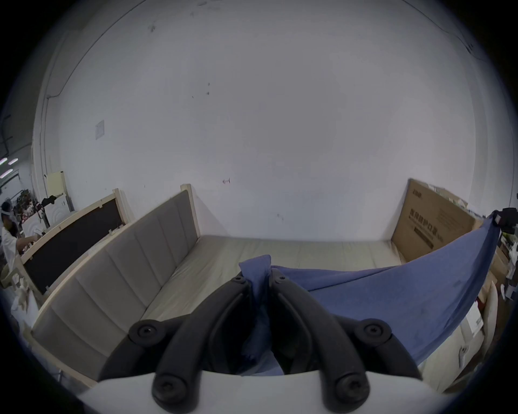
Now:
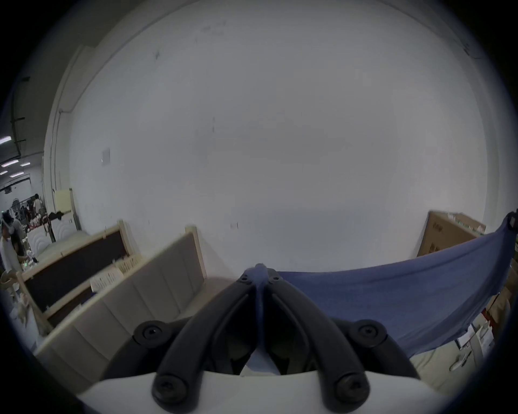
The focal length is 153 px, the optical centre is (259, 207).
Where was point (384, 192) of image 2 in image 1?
[361, 155]
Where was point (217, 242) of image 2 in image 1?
[210, 199]
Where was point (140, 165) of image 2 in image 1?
[137, 134]
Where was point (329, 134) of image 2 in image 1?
[310, 102]
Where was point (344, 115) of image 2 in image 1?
[325, 87]
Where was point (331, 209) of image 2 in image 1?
[312, 166]
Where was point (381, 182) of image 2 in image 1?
[358, 146]
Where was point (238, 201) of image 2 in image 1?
[229, 159]
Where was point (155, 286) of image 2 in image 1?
[154, 235]
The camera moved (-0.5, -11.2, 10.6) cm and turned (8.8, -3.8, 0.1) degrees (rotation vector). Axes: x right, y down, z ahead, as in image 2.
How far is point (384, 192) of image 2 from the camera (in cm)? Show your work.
Same point in image 1: (361, 155)
Lens distortion: too large to triangulate
Depth by eye ≈ 61.5 cm
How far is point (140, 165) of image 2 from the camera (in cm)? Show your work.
Same point in image 1: (137, 134)
Lens distortion: too large to triangulate
Depth by eye ≈ 85.8 cm
